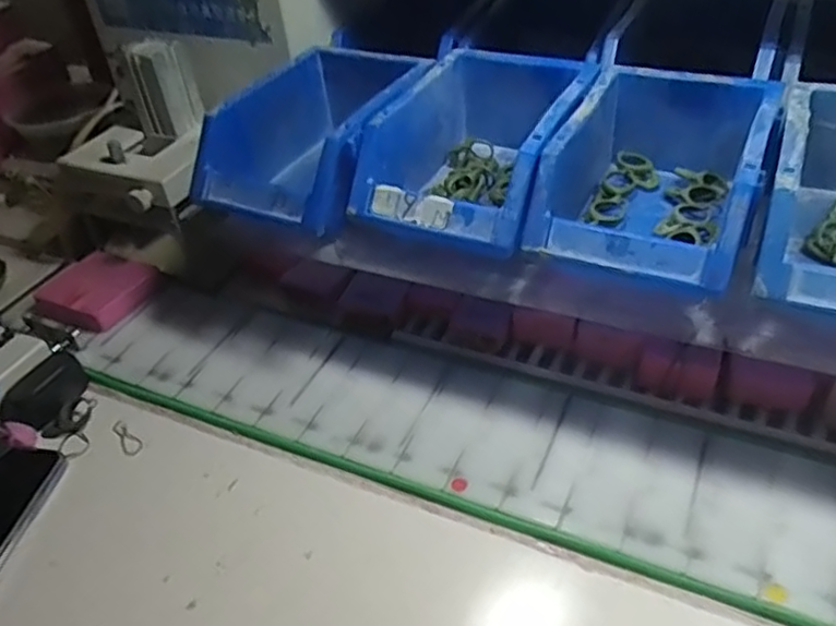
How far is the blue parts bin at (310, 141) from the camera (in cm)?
55.9
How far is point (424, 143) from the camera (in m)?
0.475
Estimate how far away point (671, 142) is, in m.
0.430
